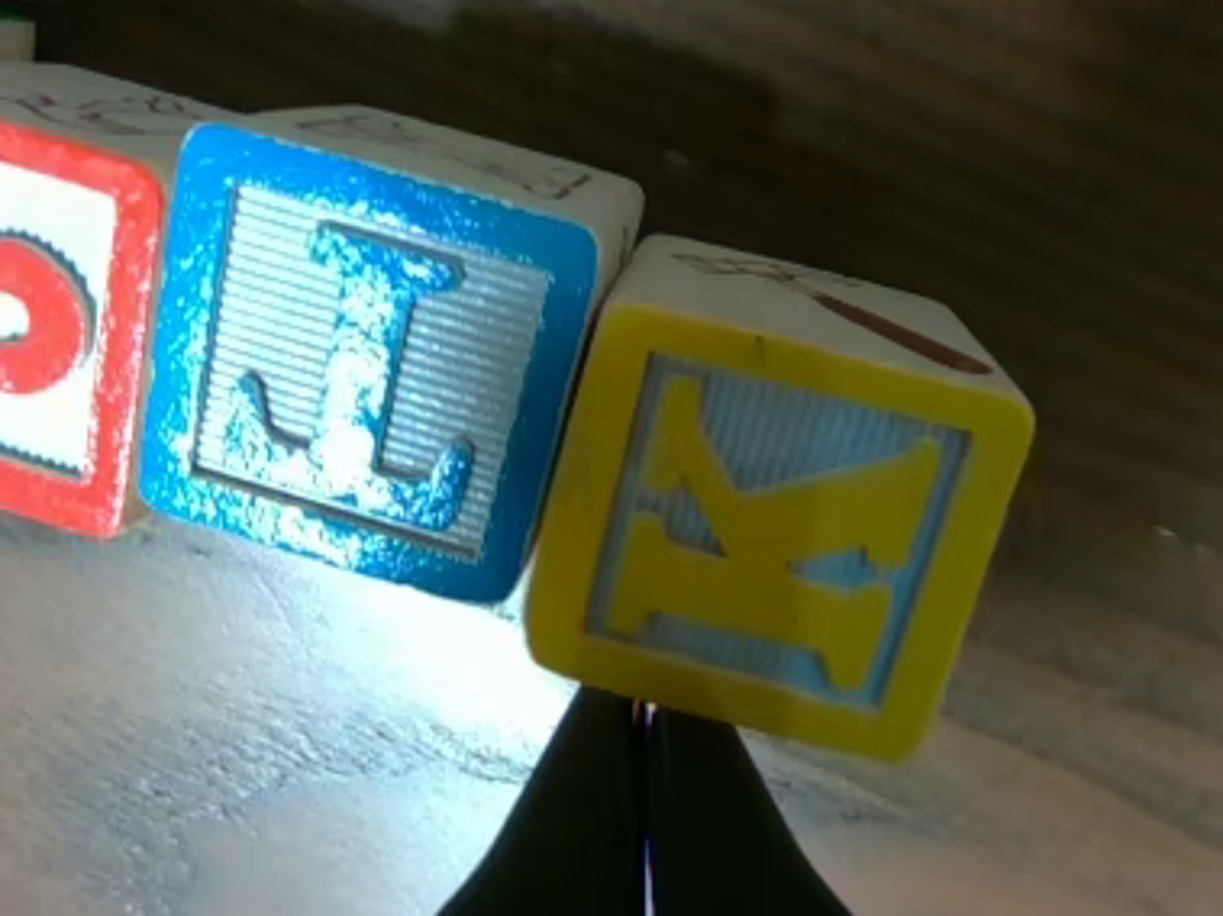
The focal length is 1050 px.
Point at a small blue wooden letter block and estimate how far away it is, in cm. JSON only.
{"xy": [395, 256], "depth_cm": 6.6}
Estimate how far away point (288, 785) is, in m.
0.118
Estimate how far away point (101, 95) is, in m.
0.087
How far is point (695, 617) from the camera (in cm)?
7.1
